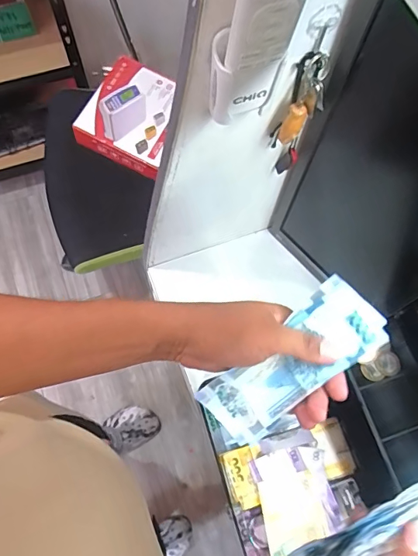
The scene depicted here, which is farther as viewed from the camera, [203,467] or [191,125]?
[203,467]

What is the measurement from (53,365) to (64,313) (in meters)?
0.043

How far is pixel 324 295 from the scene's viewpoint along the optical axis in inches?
13.84

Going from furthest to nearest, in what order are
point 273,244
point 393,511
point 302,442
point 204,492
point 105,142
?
1. point 204,492
2. point 105,142
3. point 273,244
4. point 302,442
5. point 393,511

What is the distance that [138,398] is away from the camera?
1300 mm

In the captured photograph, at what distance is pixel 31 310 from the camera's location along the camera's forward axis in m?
0.348

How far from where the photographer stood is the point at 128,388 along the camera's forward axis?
1295mm

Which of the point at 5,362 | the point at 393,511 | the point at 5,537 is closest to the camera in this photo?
the point at 5,537

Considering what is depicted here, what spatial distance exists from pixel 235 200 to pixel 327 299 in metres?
0.235

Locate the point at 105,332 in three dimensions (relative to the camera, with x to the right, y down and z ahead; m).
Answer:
(-0.083, 0.044, 0.350)

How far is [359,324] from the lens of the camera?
0.364m

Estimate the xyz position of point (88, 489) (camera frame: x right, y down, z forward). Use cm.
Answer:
(-8.1, 14.2, 29.2)

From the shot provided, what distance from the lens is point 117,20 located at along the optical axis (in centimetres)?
139.0

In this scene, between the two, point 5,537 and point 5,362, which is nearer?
point 5,537

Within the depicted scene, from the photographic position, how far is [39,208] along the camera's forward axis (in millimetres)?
1534

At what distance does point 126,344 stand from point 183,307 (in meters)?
0.054

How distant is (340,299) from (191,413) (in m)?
1.033

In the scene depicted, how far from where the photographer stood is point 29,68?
1153 millimetres

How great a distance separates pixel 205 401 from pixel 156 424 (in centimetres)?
93.9

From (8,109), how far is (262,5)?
1.366 m

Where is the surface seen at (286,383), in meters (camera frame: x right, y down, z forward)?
(0.067, 0.092, 0.378)

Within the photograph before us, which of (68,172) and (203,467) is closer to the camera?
(203,467)

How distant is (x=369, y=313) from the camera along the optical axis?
362 millimetres
